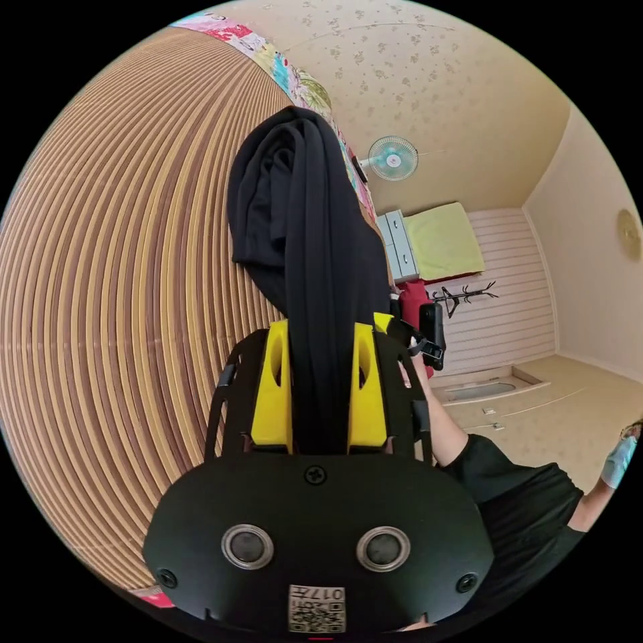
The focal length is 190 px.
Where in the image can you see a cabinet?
(399, 245)

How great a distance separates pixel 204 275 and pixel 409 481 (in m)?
0.172

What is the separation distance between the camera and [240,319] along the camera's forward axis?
15.7cm

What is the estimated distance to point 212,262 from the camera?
13.6 centimetres

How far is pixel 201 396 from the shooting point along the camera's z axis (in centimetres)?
11.7

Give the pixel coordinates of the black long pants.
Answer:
(302, 220)

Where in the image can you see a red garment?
(415, 295)

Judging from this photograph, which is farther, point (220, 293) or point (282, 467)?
point (220, 293)

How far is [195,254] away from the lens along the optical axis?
0.121m

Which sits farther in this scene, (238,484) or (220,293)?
(220,293)

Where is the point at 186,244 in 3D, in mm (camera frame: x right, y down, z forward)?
(-107, -65, 115)

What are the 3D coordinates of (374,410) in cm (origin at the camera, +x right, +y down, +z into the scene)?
(2.1, 3.3, 7.1)

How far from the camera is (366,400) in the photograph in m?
0.075

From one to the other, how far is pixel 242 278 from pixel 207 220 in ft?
0.204

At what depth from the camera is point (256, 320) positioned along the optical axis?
0.172m

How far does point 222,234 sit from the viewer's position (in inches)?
5.65

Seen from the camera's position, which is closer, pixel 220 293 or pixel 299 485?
pixel 299 485

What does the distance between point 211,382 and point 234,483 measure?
103 mm

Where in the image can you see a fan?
[392,159]

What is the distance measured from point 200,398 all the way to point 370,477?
0.127 metres

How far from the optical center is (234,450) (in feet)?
0.183

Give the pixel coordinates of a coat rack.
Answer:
(463, 295)
